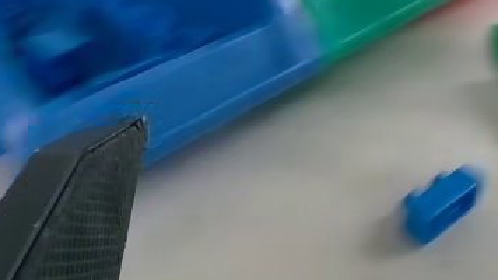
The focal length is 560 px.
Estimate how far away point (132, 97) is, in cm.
17.4
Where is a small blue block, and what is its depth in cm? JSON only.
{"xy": [434, 209], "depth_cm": 18.3}
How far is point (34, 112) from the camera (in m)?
0.161
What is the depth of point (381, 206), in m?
0.206
